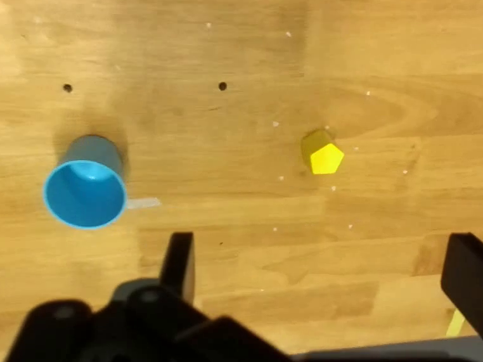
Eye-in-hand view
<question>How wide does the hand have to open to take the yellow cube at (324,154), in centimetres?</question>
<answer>around 4.1 cm</answer>
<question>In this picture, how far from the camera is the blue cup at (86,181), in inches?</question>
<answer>around 20.8 in</answer>
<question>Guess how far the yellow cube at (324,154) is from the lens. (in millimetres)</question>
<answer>around 539 mm</answer>
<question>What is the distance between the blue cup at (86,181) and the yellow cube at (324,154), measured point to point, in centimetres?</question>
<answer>around 27.4 cm</answer>
